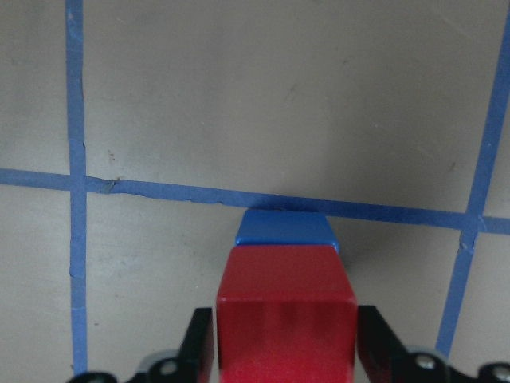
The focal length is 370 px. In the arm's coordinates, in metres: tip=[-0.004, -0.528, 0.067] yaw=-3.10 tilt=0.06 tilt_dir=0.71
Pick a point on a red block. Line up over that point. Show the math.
Red block: at (288, 307)
Going straight down, the gripper lands at: (283, 325)
Error right in the picture ~ 0.001 m
Error up in the picture ~ 0.021 m
Picture right, in the arm's axes = (cos(yaw), sin(yaw)) = (cos(-3.10), sin(-3.10)) = (-0.999, -0.042)
Picture up, in the arm's axes = (-sin(yaw), cos(yaw)) = (0.042, -0.999)
Move = error right * picture right + error up * picture up = 0.001 * (-0.999, -0.042) + 0.021 * (0.042, -0.999) = (0.000, -0.021) m
Goal = tip + move = (-0.004, -0.528) + (0.000, -0.021) = (-0.004, -0.549) m
Distance to move = sqrt(0.000**2 + (-0.021)**2) = 0.021 m
Lined up before the move (within 0.02 m)? 0.021 >= 0.02, so no
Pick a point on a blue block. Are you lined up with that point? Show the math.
Blue block: at (263, 227)
Going straight down, the gripper lands at: (283, 325)
Error right in the picture ~ -0.010 m
Error up in the picture ~ 0.034 m
Picture right, in the arm's axes = (cos(yaw), sin(yaw)) = (cos(-3.10), sin(-3.10)) = (-0.999, -0.042)
Picture up, in the arm's axes = (-sin(yaw), cos(yaw)) = (0.042, -0.999)
Move = error right * picture right + error up * picture up = -0.010 * (-0.999, -0.042) + 0.034 * (0.042, -0.999) = (0.011, -0.034) m
Goal = tip + move = (-0.004, -0.528) + (0.011, -0.034) = (0.007, -0.562) m
Distance to move = sqrt(0.011**2 + (-0.034)**2) = 0.036 m
Lined up (within 0.02 m)? 0.036 >= 0.02, so no
